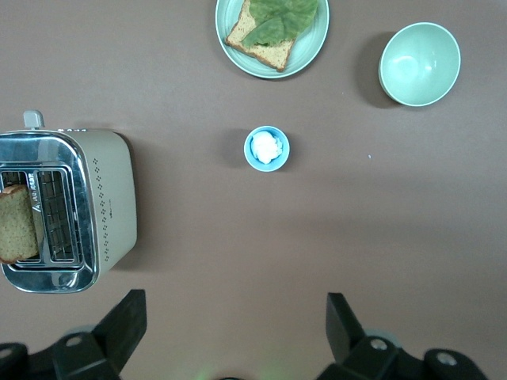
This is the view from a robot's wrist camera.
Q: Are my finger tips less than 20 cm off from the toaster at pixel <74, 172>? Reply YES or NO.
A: NO
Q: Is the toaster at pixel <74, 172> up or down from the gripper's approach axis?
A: up
